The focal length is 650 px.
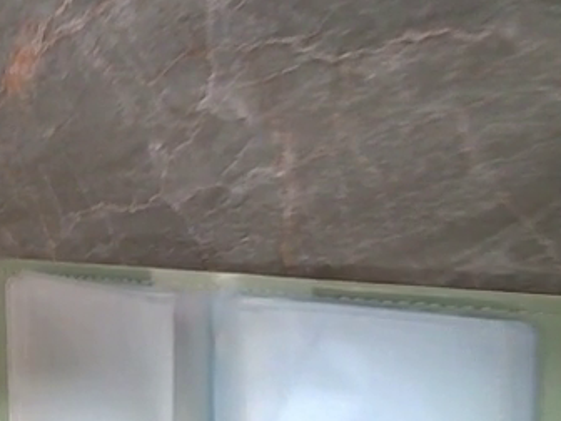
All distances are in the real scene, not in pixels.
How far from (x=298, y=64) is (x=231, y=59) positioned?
1.6 centimetres

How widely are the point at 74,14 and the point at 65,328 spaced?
0.082 m

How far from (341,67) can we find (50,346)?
0.346 feet

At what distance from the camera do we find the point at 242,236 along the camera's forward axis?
0.149 m

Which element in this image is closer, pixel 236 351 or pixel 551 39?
pixel 551 39

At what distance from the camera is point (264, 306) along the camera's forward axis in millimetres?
143

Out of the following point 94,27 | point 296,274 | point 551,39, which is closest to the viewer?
point 551,39

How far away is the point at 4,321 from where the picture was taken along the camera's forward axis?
0.182m

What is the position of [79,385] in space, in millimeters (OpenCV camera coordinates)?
(-53, 46, 165)

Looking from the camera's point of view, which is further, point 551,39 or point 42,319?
point 42,319

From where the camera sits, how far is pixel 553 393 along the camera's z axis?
0.121m

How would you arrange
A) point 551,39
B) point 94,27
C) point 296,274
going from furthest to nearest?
point 94,27 > point 296,274 > point 551,39

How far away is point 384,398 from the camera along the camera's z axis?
132 mm

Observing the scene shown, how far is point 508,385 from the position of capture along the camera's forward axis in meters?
0.123

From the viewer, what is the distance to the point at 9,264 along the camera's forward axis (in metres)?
0.181

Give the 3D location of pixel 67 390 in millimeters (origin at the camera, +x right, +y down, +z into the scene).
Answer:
(-57, 48, 167)

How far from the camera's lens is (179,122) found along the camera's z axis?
156 mm

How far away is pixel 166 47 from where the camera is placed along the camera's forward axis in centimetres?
15.7

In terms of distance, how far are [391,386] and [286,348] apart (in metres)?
0.023

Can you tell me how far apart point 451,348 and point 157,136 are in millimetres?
83

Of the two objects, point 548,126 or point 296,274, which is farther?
point 296,274

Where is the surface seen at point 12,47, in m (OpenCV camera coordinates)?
(-0.075, -0.045, 0.179)

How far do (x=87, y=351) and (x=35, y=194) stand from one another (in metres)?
0.047
